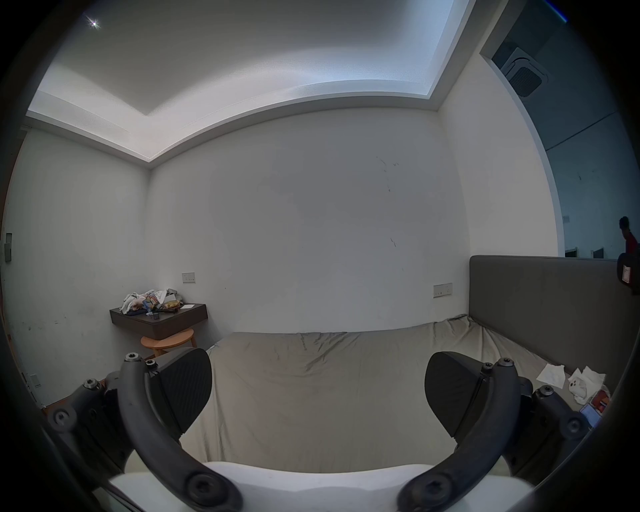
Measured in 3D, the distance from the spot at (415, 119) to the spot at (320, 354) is 200 cm.
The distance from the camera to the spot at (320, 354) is 106 cm.
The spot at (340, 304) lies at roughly 135 cm from the camera.
